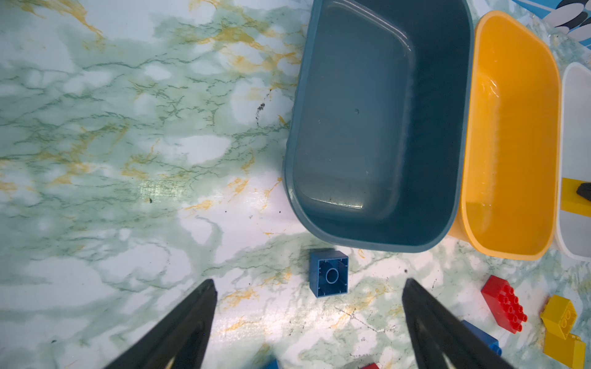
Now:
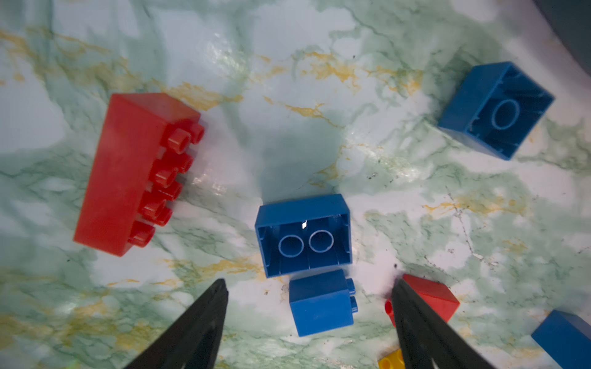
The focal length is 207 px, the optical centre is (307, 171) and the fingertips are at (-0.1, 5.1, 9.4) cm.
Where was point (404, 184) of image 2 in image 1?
[311, 324]
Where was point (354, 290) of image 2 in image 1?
out of view
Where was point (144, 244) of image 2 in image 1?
out of view
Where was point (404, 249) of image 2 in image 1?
[335, 360]
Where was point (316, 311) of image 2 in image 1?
out of view
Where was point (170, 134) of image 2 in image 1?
out of view
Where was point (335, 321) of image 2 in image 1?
out of view
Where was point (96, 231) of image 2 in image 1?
out of view
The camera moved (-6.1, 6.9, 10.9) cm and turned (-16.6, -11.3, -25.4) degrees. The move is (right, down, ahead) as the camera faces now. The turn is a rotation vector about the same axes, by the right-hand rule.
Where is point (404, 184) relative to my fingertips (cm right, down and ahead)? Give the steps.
Match in image 1: (311, 324)
Lens distortion: small
Corrected for the turn = (311, 324) rotated by (16.6, 11.3, 25.4) degrees = (303, 244)
Parallax in x = 303 - 404 = -101 px
Pixels from centre = 303 - 307 = -4 px
Depth = (focal length × move right - pixels from centre × move ahead) / parallax = (207 × (-6.1) - (-4) × 10.9) / (-101) = (-1262.7 - (-43.6)) / (-101) = -1219.1 / (-101) = 12.1 cm
Right of the camera = (x - centre x) × depth / focal length = (404 - 307) × 12.1 / 207 = 5.7 cm
Down from the camera = (y - centre y) × depth / focal length = (184 - 171) × 12.1 / 207 = 0.8 cm
From the fingertips = (right, down, depth) - fingertips = (5.7, 0.8, 12.1) - (-0.1, 5.1, 9.4) = (5.8, -4.3, 2.7) cm
Would closing now pinch that exact spot? no
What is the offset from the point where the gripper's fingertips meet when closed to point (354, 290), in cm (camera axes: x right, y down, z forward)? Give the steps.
Match in image 1: out of view, so can't triangulate
Depth ≈ 13.7 cm
Right of the camera ≈ 3.1 cm
Down from the camera ≈ 7.4 cm
From the fingertips = (right, down, depth) - fingertips = (3.1, 7.4, 13.7) - (-0.1, 5.1, 9.4) = (3.2, 2.3, 4.3) cm
Would closing now pinch that exact spot? no
